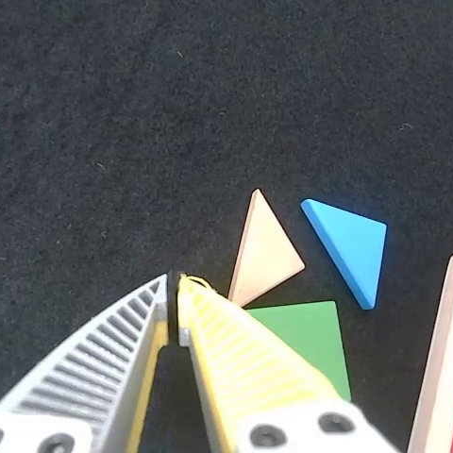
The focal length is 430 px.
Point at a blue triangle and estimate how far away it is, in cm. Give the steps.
Location: (352, 238)
Endpoints: (332, 257), (385, 225)
Size in the image = sqrt((385 - 332)^2 + (257 - 225)^2) = 62 px
Physical size: about 2.4 cm
Distance from the camera = focal length * physical size / size in the image = 430 * 2.4 / 62 = 16.6 cm
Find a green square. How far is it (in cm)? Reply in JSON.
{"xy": [306, 326], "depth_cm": 15.3}
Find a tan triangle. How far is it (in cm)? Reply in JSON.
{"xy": [268, 260], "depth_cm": 15.7}
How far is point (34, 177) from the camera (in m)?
0.159
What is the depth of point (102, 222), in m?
0.159
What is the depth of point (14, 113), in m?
0.163
